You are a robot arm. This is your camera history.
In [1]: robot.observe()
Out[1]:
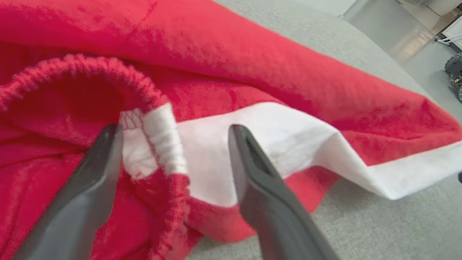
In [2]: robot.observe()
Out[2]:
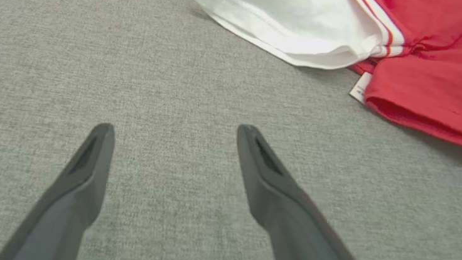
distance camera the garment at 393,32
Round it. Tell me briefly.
Roughly 23 centimetres.
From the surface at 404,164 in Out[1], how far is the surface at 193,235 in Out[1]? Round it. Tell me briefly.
roughly 12 centimetres
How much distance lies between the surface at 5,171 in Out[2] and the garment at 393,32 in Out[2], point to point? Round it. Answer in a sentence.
The distance is about 25 centimetres.
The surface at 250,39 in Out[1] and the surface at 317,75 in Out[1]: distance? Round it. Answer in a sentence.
I get 4 centimetres.
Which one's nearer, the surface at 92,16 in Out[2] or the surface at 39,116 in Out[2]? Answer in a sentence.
The surface at 39,116 in Out[2] is in front.
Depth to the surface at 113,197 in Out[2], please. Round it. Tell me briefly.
Somewhere near 13 centimetres.
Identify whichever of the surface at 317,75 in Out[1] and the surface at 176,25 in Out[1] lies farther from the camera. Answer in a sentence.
The surface at 317,75 in Out[1] lies farther out.
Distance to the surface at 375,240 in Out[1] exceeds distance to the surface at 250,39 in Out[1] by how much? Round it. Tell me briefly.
6 centimetres more distance.
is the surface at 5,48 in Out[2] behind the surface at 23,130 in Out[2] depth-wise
yes
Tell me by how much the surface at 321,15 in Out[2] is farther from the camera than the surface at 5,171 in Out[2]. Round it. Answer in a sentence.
Depth difference is 11 centimetres.
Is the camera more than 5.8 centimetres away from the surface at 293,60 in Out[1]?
yes
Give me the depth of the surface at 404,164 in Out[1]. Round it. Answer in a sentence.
That's 18 centimetres.
